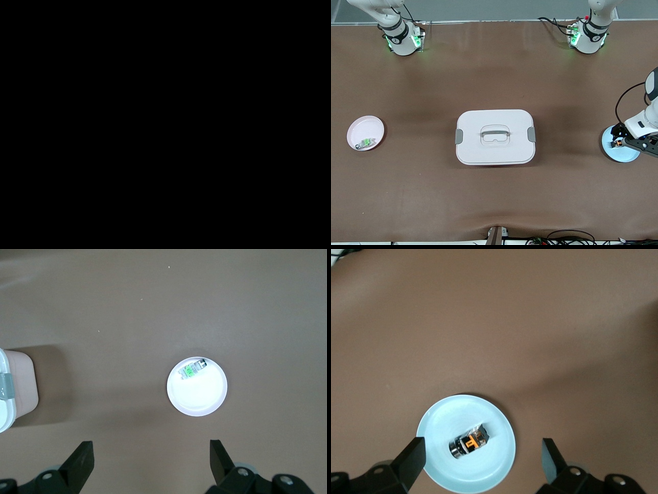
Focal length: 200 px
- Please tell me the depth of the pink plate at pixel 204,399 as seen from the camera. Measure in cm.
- around 62.0 cm
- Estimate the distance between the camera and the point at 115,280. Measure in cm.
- around 60.7 cm
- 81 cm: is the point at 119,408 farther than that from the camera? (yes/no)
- no
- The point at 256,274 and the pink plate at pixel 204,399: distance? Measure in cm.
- around 40.8 cm
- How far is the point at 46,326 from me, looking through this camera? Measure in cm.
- around 62.6 cm
